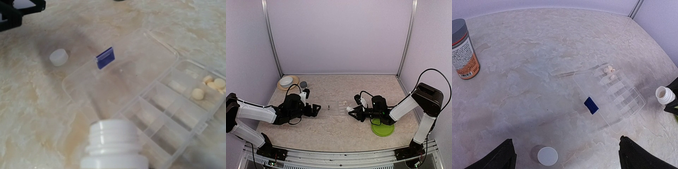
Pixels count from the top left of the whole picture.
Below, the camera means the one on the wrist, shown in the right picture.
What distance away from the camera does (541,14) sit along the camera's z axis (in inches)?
14.87

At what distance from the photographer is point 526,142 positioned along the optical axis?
6.55 inches

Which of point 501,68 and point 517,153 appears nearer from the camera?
point 517,153

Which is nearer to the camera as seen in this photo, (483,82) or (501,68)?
(483,82)

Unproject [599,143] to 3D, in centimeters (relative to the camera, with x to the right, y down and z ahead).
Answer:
(5.7, 10.0, 18.9)

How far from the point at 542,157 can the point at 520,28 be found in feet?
1.03

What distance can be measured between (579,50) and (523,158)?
268 millimetres

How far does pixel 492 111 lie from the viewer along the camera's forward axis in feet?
0.58

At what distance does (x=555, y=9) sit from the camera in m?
0.42

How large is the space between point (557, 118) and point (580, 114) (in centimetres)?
4.2

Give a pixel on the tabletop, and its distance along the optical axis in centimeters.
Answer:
(522, 70), 23.5 centimeters

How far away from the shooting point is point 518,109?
0.629 feet

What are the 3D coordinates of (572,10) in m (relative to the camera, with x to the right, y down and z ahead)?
(0.030, -0.307, 0.451)

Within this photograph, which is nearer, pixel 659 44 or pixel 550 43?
pixel 550 43

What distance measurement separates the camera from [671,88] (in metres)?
0.19

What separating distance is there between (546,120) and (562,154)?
6.0 centimetres

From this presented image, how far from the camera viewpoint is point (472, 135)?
0.15 meters

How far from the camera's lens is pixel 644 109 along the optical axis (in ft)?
0.83

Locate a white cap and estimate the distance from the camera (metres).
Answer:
(548, 156), 0.153 metres
